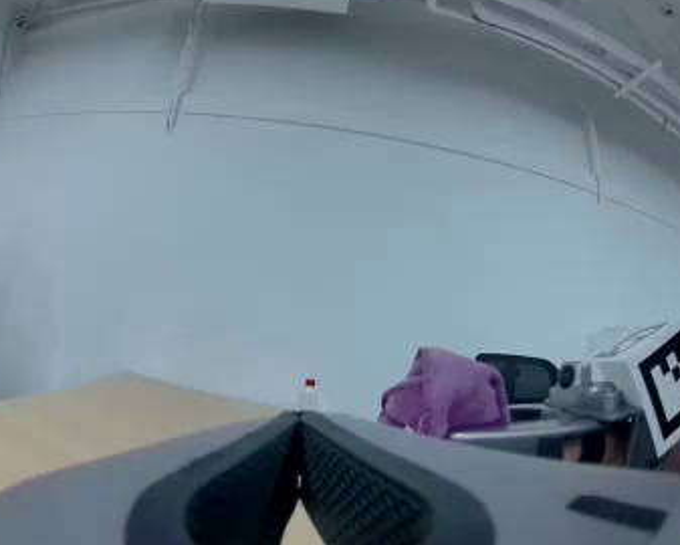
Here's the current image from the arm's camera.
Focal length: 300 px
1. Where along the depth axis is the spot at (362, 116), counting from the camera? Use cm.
About 145.5 cm from the camera.
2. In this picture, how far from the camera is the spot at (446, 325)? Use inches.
It's about 54.3 in away.
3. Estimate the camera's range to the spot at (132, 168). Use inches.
The depth is 53.3 in.
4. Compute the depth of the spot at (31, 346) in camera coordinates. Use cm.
Estimated at 117.7 cm.
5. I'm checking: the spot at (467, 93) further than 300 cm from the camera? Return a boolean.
false
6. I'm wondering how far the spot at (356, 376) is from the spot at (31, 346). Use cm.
roughly 178.8 cm
